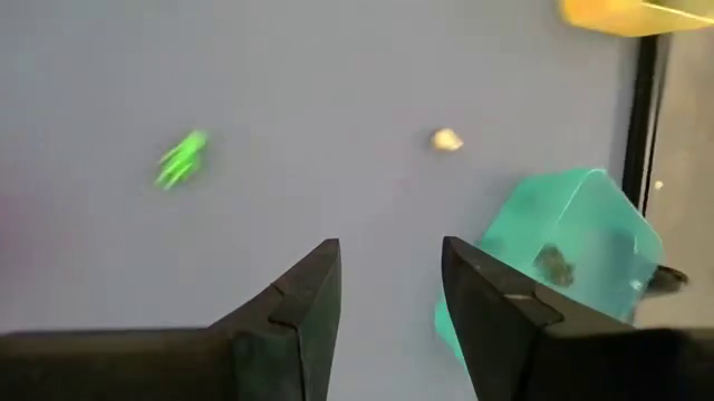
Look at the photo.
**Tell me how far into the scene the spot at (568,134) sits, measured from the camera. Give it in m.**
0.352 metres

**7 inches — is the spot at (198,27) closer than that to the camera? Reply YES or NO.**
NO

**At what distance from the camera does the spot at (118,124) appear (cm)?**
22.0 centimetres

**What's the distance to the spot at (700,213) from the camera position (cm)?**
46.6 centimetres

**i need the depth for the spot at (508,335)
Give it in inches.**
2.7 inches

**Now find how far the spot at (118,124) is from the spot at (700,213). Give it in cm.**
64.6 centimetres

